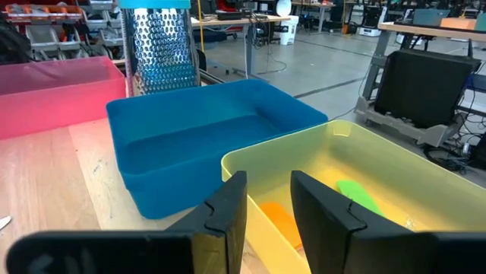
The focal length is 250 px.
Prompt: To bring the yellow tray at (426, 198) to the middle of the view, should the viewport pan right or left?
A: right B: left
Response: A: right

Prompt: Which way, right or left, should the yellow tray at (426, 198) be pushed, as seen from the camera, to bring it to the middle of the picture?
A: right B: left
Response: B: left

